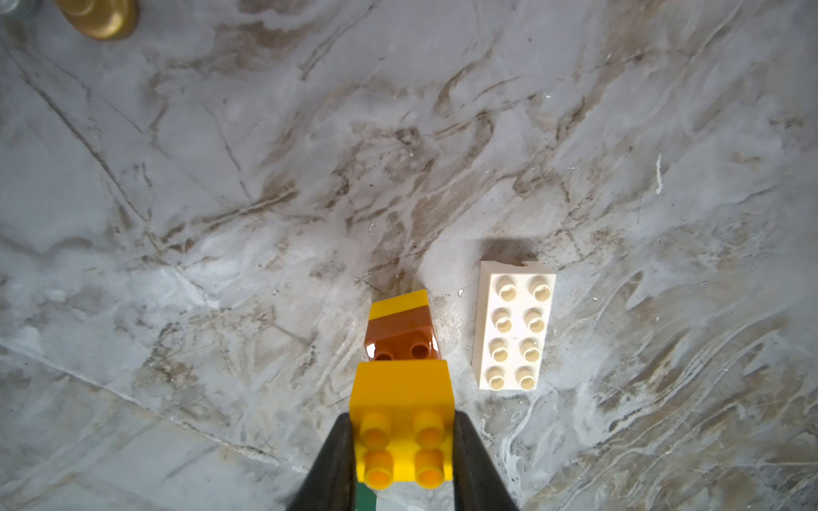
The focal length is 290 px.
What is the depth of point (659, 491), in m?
0.208
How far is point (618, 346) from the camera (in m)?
0.171
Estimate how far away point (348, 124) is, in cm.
13.5
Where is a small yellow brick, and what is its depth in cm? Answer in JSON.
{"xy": [401, 389], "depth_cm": 9.0}
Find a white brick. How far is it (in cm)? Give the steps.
Location: (514, 329)
Edges: (509, 390), (518, 266)
Size in pixels = √((518 − 509)² + (390 − 266)²) = 124 px
True size ≈ 6.6 cm
Distance from the camera = focal length × true size / size in pixels = 290 × 6.6 / 124 = 15.4 cm
